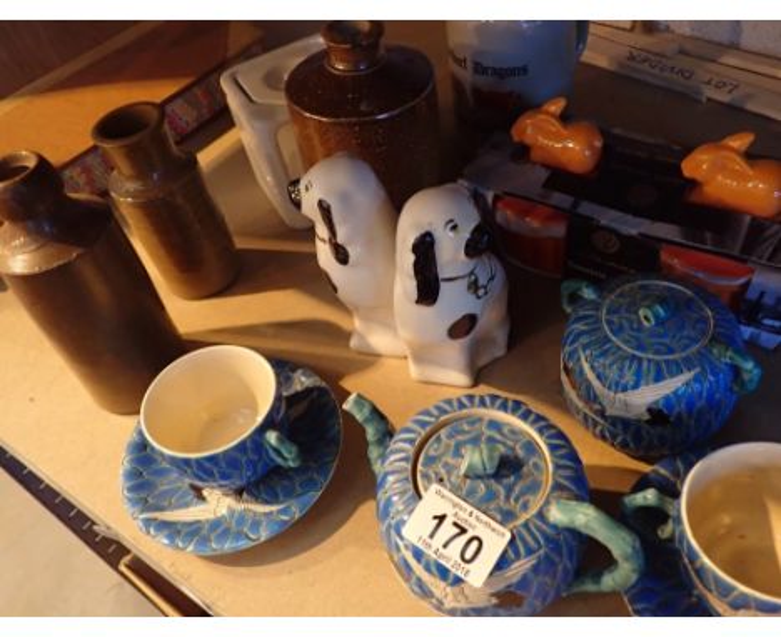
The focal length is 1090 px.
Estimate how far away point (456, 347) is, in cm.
64.8
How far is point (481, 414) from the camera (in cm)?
55.9
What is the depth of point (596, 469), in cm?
61.5
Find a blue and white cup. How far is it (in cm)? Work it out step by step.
Pixel: (219, 417)
Edge pixels: (154, 381), (299, 462)
Apparent size = sqrt((299 - 154)^2 + (462 - 381)^2) = 166 px
True size: about 9.7 cm
Depth = focal length * true size / apparent size = 1090 * 9.7 / 166 = 63.7 cm
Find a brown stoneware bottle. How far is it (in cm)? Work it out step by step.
Pixel: (166, 202)
Edge pixels: (117, 109), (214, 292)
Apparent size = sqrt((214 - 117)^2 + (292 - 109)^2) = 207 px
True size: about 13.0 cm
Depth = focal length * true size / apparent size = 1090 * 13.0 / 207 = 68.5 cm
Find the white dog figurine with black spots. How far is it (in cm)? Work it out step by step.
Pixel: (448, 287)
Edge pixels: (438, 187), (458, 386)
Apparent size = sqrt((458 - 438)^2 + (386 - 187)^2) = 200 px
True size: about 11.2 cm
Depth = focal length * true size / apparent size = 1090 * 11.2 / 200 = 61.0 cm
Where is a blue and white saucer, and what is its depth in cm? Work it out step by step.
Pixel: (257, 499)
Edge pixels: (142, 529), (341, 427)
Apparent size = sqrt((341 - 142)^2 + (529 - 427)^2) = 224 px
True size: about 12.7 cm
Depth = focal length * true size / apparent size = 1090 * 12.7 / 224 = 61.8 cm
